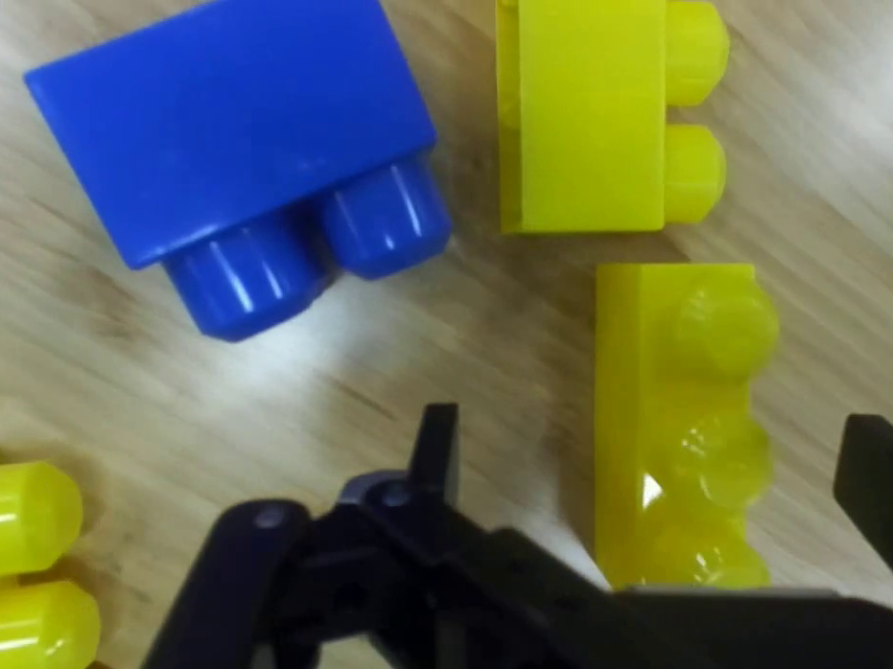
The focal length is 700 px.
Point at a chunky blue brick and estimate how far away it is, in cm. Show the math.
Position in the image: (240, 118)
Edge pixels: (101, 220), (416, 84)
Apparent size = √((416 − 101)² + (220 − 84)²) = 343 px
Real size ≈ 6.2 cm
Depth = focal length × real size ÷ apparent size = 700 × 6.2 ÷ 343 = 12.7 cm
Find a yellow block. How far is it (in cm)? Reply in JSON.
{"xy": [687, 322], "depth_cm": 16.0}
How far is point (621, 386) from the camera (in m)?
0.18
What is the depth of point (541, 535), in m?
0.22
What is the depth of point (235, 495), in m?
0.20
